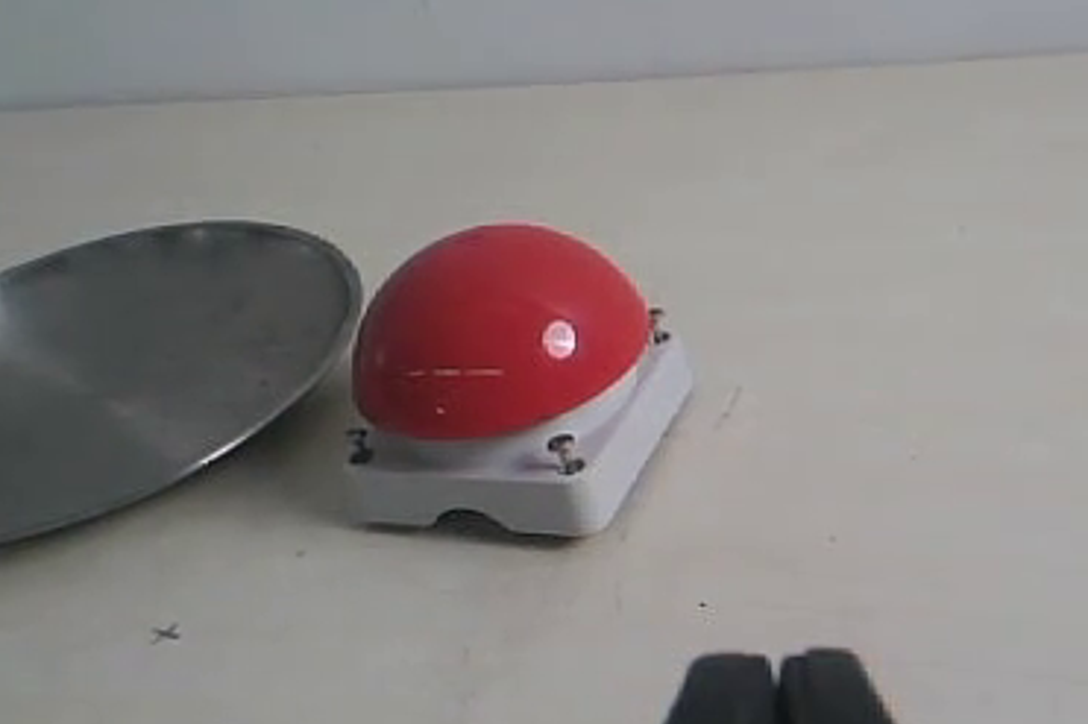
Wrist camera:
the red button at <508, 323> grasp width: 8.5 centimetres.
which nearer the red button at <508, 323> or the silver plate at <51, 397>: The red button.
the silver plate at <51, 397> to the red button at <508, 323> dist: 24.8 centimetres.
